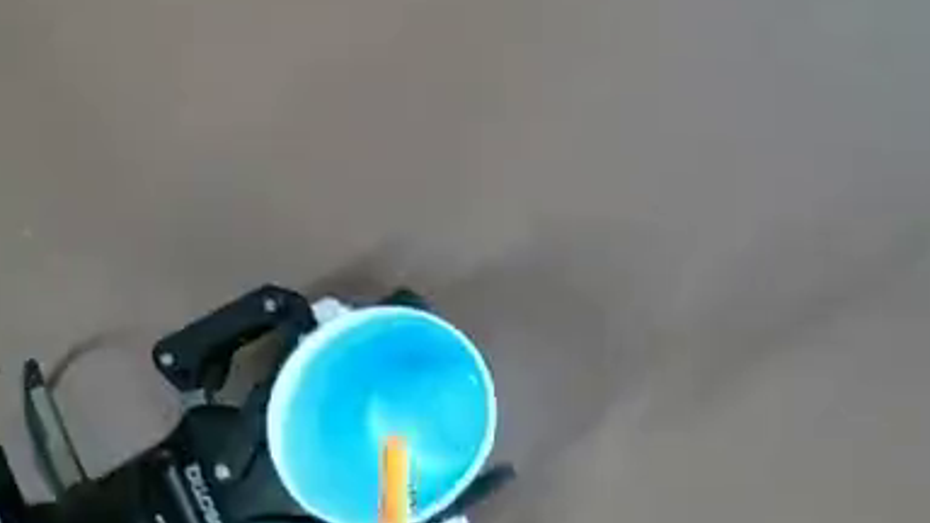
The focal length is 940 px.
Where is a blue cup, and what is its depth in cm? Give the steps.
Location: (381, 371)
Endpoints: (267, 417), (495, 417)
Span in pixels = 495 - 267 = 228 px
True span ≈ 7.7 cm
Distance from the camera = focal length · true span / span in pixels = 940 · 7.7 / 228 = 31.7 cm
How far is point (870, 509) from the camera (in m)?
0.354
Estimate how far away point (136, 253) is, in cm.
44.4
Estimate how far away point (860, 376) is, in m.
0.356
